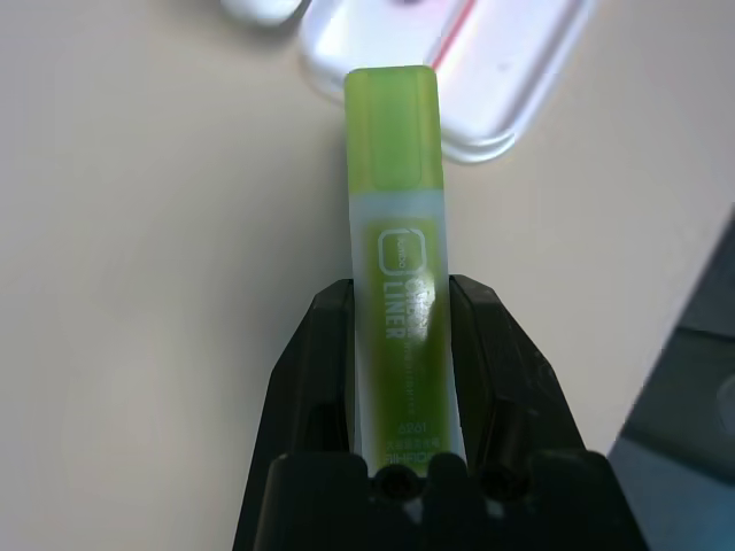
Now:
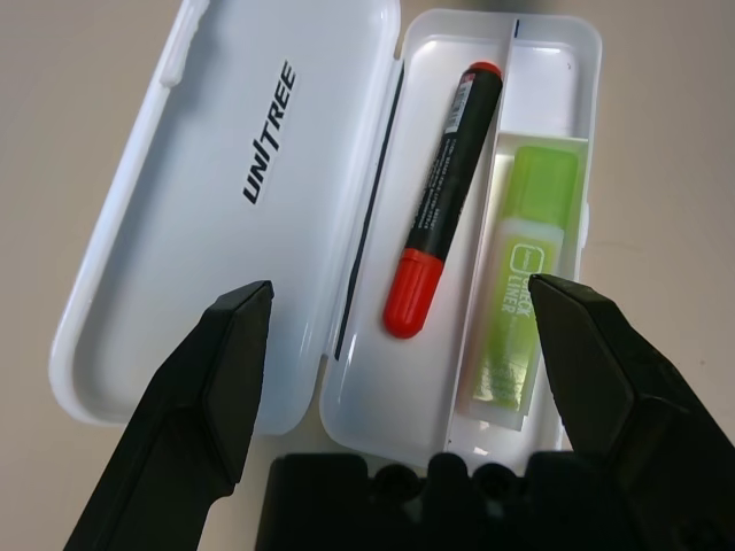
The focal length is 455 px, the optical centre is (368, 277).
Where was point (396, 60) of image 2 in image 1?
out of view
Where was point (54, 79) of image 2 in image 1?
out of view
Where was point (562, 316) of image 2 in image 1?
on the gripper
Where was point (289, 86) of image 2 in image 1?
out of view
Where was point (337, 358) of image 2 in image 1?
out of view
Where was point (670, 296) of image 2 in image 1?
[702, 31]
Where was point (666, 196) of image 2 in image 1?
out of view
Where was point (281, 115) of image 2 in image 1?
out of view
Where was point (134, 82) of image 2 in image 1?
out of view
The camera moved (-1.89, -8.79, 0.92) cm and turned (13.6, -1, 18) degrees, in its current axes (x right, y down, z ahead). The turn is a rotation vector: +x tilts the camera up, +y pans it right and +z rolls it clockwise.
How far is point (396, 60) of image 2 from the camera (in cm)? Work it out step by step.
In image 1: out of view, so can't triangulate
Estimated depth ≈ 20.3 cm
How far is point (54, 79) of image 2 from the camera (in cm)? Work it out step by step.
In image 1: out of view, so can't triangulate
Estimated depth ≈ 23.8 cm
